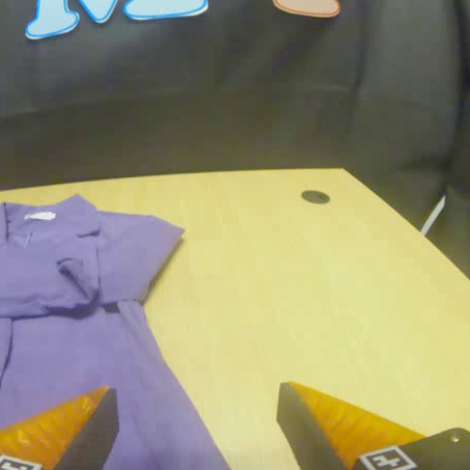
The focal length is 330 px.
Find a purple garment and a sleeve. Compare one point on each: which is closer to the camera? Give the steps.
Purple garment: pixel (25, 285), depth ≈ 31.3 cm
Sleeve: pixel (140, 239), depth ≈ 38.2 cm
Compare the depths: 31.3 < 38.2
Closer to the camera: purple garment
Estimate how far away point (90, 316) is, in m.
0.303
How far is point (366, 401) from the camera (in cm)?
21.7
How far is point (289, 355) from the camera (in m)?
0.270
